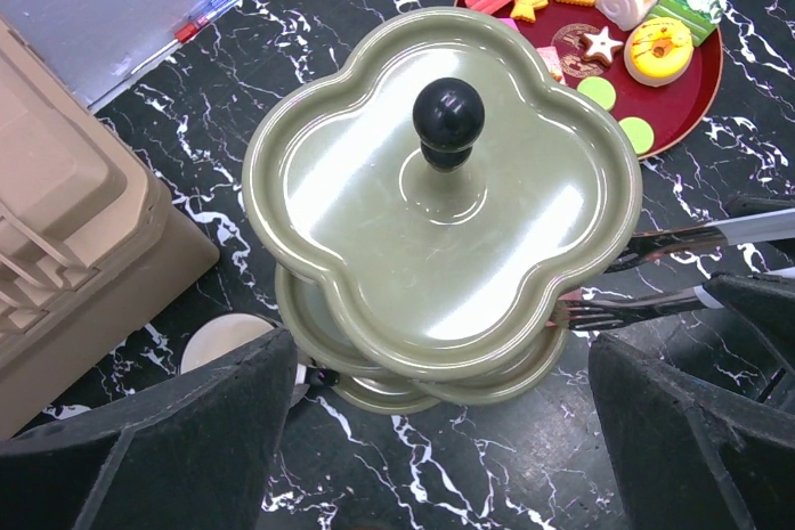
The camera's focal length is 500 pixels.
Input: How far should I advance the hand so its fingertips are level with the black knob at pixel (448,105)? In mm, please.
Output: 90 millimeters
